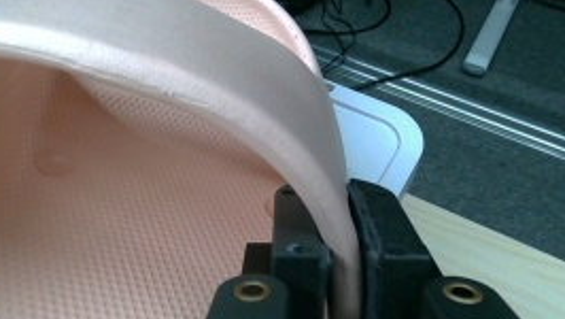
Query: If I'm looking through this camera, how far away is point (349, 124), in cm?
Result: Roughly 20 cm.
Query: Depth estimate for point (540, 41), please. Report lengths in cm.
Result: Somewhere near 147 cm.
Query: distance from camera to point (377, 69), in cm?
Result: 144 cm, roughly.
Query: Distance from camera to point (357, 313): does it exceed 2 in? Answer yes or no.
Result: yes
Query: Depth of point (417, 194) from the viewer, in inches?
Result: Maybe 46 in.
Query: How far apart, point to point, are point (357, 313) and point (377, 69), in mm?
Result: It's about 1419 mm.
